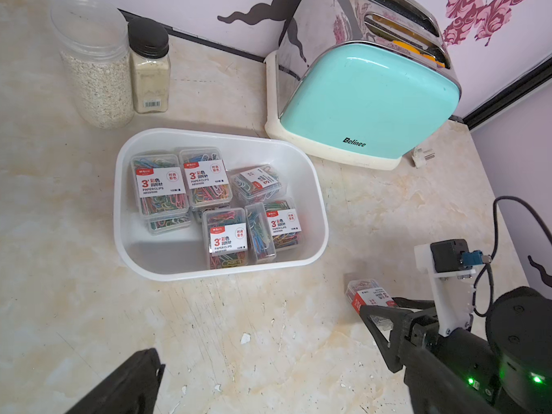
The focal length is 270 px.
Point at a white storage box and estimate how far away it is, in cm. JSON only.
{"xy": [167, 256], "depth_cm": 32.4}
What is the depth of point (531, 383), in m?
0.191
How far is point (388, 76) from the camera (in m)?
0.344
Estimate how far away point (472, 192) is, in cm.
64.2
